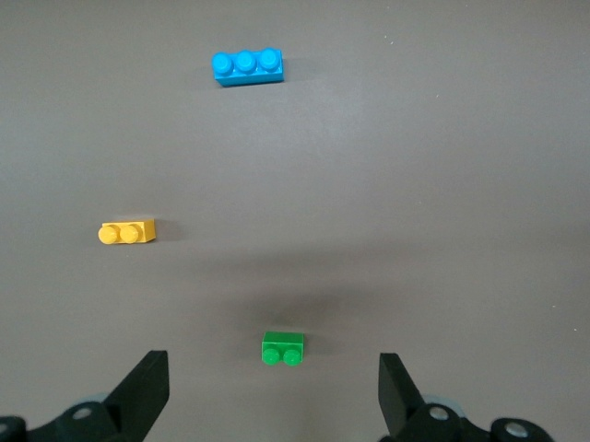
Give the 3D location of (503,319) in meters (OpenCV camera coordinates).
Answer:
(0.330, 0.151, 0.568)

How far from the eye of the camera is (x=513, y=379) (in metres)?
0.583

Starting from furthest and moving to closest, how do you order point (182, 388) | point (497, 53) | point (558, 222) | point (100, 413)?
point (182, 388)
point (558, 222)
point (497, 53)
point (100, 413)

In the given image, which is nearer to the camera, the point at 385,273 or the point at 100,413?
the point at 100,413

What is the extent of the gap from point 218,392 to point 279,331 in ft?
0.495

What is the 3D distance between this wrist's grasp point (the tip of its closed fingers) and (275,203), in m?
0.397

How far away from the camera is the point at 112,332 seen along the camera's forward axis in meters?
0.585

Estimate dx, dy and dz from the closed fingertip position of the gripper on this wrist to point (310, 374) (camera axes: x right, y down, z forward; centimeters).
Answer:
(3.1, 18.5, 42.4)

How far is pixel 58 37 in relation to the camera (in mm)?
519

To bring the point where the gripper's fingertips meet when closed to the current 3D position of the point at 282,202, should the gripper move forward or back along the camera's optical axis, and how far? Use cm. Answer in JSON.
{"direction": "forward", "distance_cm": 38.4}

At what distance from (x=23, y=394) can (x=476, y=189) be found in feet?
2.677

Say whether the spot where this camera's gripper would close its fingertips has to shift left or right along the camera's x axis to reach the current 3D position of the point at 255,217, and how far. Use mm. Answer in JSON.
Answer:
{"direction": "left", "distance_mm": 55}

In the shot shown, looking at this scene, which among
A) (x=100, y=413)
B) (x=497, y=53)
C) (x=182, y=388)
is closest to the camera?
(x=100, y=413)

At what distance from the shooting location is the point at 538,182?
0.537 meters

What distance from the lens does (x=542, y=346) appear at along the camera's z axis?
1.883 ft

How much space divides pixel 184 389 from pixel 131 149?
1.318ft

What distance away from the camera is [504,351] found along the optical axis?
576 millimetres

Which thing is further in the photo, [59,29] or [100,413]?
[59,29]

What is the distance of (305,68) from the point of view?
520mm

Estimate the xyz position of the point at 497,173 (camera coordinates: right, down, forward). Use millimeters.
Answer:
(301, -78, 536)

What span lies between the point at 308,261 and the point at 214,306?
16.8 centimetres

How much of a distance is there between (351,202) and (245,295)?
223 mm

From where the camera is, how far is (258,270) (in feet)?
1.853

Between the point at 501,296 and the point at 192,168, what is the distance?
0.525 m

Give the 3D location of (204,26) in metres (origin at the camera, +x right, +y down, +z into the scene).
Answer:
(-0.136, -0.288, 0.513)

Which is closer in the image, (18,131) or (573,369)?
(18,131)

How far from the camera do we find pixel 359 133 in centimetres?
53.2
